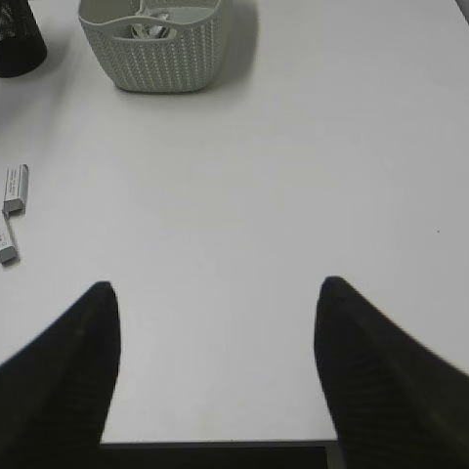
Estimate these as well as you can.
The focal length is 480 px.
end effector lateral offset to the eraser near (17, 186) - 182 mm to the left
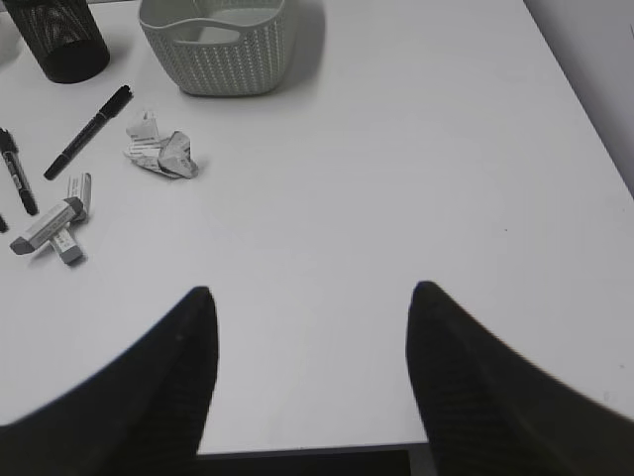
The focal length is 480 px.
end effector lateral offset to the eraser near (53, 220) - 216 mm to the left
